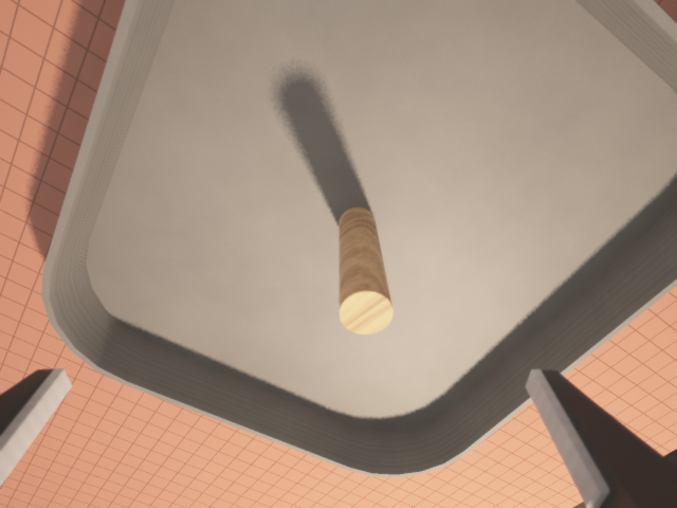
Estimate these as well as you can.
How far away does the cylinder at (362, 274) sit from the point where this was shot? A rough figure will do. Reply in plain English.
Estimated at 0.15 metres.
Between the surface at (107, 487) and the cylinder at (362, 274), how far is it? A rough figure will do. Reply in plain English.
I'd say 0.33 metres.
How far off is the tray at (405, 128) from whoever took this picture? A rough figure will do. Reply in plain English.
0.18 metres.
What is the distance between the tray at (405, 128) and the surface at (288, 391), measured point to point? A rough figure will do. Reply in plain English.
Roughly 0.19 metres in a straight line.
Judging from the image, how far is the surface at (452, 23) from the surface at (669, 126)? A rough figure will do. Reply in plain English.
~0.11 metres
